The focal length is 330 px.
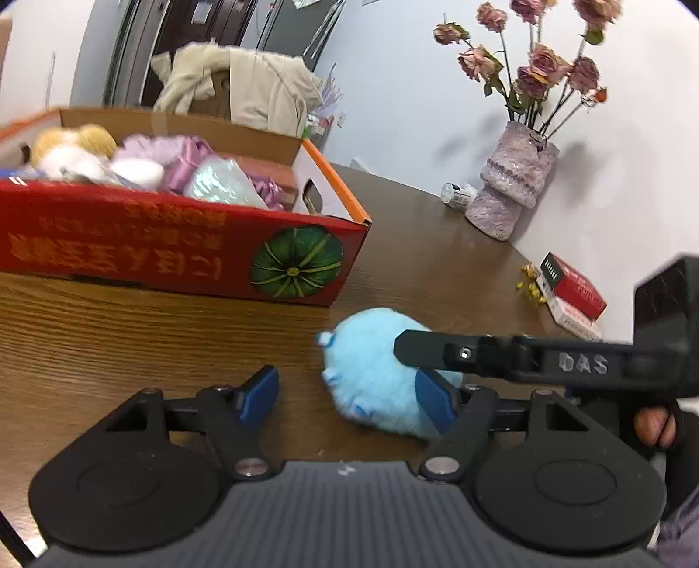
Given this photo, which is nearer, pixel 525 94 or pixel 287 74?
pixel 525 94

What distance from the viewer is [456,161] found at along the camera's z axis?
0.864 m

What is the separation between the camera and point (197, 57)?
2.483ft

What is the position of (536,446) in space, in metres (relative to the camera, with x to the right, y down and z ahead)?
(0.043, 0.035, 0.059)

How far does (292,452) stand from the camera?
0.142 m

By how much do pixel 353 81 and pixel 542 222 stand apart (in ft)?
5.000

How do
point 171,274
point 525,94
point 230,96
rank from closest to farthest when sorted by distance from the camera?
point 171,274
point 525,94
point 230,96

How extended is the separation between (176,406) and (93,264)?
133mm

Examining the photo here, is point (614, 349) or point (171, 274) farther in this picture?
point (171, 274)

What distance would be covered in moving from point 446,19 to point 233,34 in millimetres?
3808

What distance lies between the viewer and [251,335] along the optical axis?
19.2 centimetres

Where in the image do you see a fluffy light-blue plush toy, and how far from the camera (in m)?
[371, 375], 0.158 m

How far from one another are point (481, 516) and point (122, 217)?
19.5 cm

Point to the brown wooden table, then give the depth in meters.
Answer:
(130, 331), 0.155 meters

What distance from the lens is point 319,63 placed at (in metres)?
2.349

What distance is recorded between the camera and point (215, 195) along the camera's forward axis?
0.196 m

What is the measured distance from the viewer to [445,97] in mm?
908

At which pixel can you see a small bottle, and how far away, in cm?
(457,192), 67.3 cm

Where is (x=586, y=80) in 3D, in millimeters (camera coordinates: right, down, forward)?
(408, -361, 353)

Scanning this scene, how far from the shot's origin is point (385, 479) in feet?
0.182
